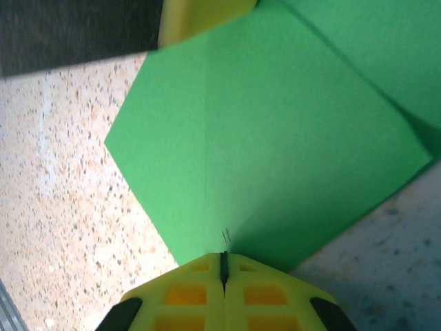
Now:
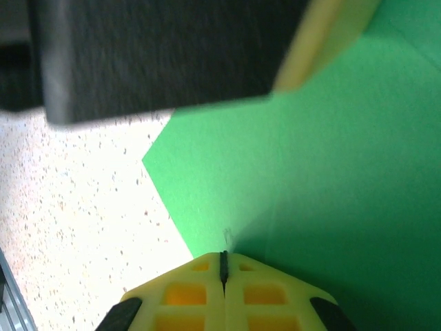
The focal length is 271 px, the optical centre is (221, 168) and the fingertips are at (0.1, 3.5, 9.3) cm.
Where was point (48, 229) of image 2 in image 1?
[28, 222]
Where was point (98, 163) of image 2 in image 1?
[68, 150]
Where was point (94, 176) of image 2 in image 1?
[65, 163]
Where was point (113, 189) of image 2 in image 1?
[82, 173]
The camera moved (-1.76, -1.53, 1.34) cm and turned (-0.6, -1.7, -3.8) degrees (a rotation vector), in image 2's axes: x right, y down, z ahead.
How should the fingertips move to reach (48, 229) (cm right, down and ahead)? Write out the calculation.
In image 1: (28, 222)
Lens distortion: small
Corrected for the turn = (28, 222) rotated by (0.6, 1.7, 3.8) degrees = (37, 206)
Disparity in y = 206 - 229 = -23 px
Pixels from centre = 206 - 168 = 38 px
Depth = (focal length · move down - pixels from centre · move ahead) / disparity = (271 · (-1.53) - 38 · 1.34) / (-23) = (-414.63 - 50.92) / (-23) = -465.55 / (-23) = 20.2 cm
Right of the camera = (x - centre x) · depth / focal length = (48 - 221) · 20.2 / 271 = -12.9 cm
Down from the camera = (y - centre y) · depth / focal length = (229 - 168) · 20.2 / 271 = 4.5 cm
From the fingertips = (right, down, depth) - fingertips = (-12.9, 4.5, 20.2) - (0.1, 3.5, 9.3) = (-13.0, 1.0, 10.9) cm
Between the fingers? no
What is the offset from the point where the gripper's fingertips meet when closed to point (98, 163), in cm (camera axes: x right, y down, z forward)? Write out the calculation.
In image 1: (68, 150)
Lens distortion: small
Corrected for the turn = (68, 150) rotated by (0.6, 1.7, 3.8) degrees = (80, 138)
Disparity in y = 138 - 163 = -25 px
Pixels from centre = 138 - 168 = -30 px
Depth = (focal length · move down - pixels from centre · move ahead) / disparity = (271 · (-1.53) - (-30) · 1.34) / (-25) = (-414.63 - (-40.2)) / (-25) = -374.43 / (-25) = 15.0 cm
Right of the camera = (x - centre x) · depth / focal length = (98 - 221) · 15.0 / 271 = -6.8 cm
Down from the camera = (y - centre y) · depth / focal length = (163 - 168) · 15.0 / 271 = -0.3 cm
From the fingertips = (right, down, depth) - fingertips = (-6.8, -0.3, 15.0) - (0.1, 3.5, 9.3) = (-6.9, -3.8, 5.7) cm
Between the fingers? no
